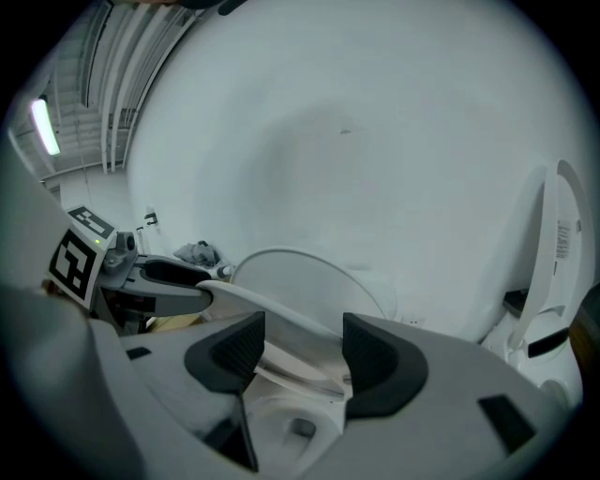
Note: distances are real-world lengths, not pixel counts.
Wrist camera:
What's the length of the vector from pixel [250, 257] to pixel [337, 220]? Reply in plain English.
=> approx 24.9 cm
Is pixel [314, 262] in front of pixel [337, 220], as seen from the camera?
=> Yes.
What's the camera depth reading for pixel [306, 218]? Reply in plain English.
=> Depth: 41.5 cm.
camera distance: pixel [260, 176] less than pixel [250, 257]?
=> No.
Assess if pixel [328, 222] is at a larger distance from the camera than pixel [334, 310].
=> Yes.
